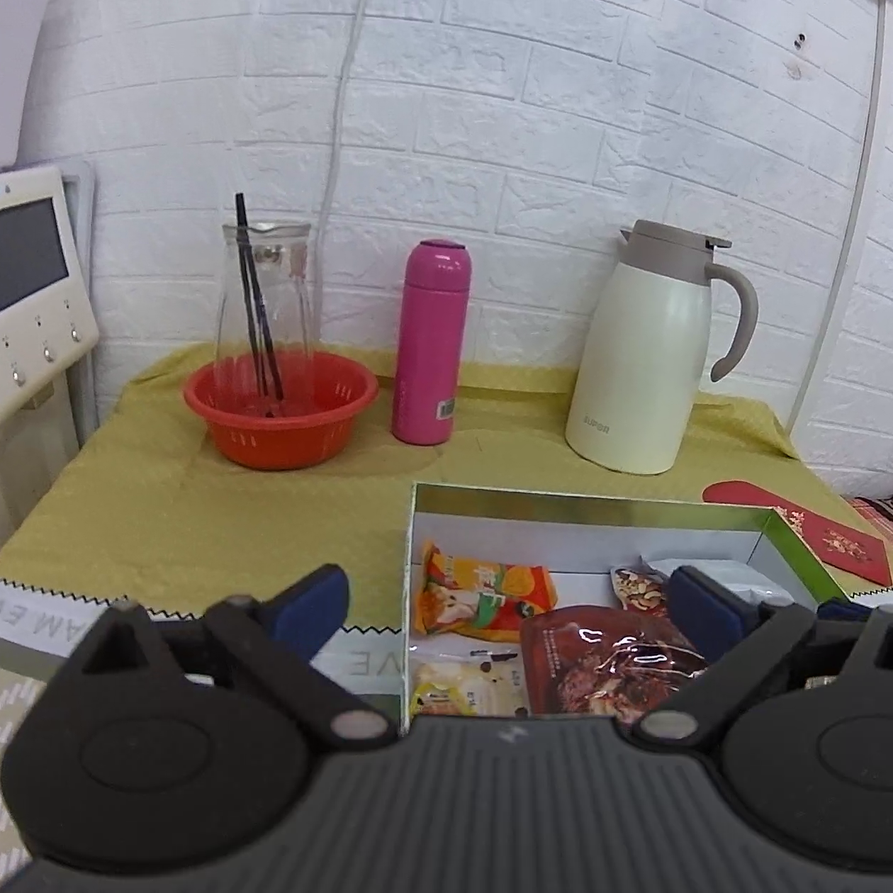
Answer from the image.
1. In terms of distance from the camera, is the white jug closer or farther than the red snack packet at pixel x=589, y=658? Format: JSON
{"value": "farther"}
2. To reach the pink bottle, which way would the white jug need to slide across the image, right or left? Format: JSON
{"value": "left"}
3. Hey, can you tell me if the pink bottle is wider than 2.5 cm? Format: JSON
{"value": true}
